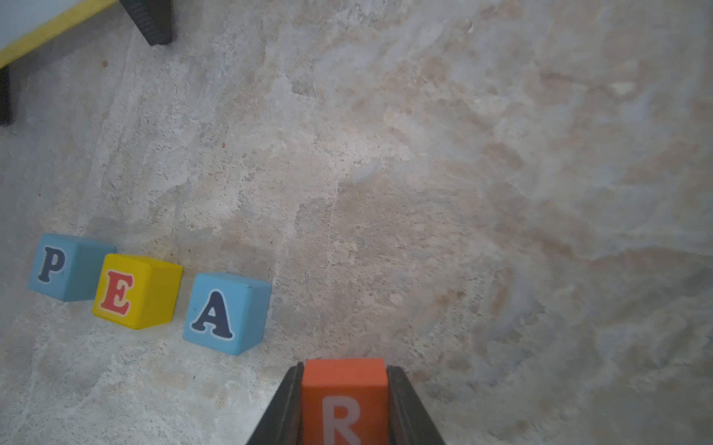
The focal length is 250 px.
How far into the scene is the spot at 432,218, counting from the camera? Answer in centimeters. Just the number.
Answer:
11.4
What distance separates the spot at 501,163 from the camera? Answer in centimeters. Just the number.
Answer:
11.0
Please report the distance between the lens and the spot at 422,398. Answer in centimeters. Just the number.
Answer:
10.8
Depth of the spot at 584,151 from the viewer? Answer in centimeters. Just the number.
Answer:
10.4
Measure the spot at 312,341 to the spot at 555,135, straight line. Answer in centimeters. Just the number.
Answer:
13.8
